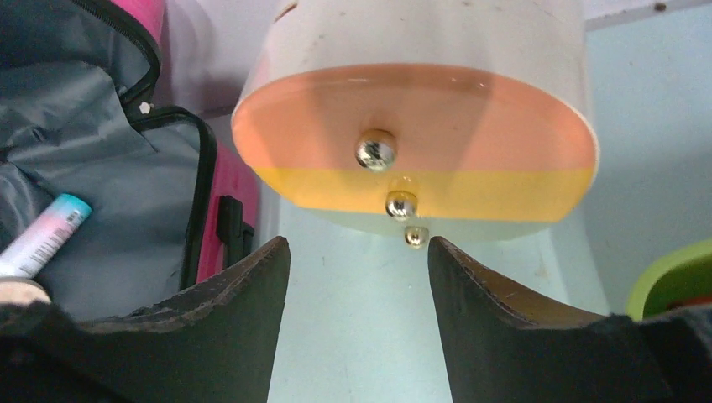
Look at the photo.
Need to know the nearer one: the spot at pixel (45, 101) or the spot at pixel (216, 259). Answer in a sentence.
The spot at pixel (216, 259) is closer to the camera.
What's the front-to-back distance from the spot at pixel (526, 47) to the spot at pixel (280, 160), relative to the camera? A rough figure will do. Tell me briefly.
Close to 3 inches.
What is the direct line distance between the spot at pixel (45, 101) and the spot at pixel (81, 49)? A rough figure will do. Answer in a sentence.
I'd say 5 inches.
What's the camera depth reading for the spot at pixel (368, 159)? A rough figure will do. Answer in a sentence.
I'd estimate 7 inches.
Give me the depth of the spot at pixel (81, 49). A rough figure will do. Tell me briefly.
Roughly 16 inches.
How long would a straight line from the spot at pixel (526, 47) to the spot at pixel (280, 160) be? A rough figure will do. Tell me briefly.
Close to 6 inches.
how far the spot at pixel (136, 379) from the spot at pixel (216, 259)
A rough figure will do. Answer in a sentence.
My estimate is 12 inches.
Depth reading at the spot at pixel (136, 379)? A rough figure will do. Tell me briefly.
Roughly 2 inches from the viewpoint.
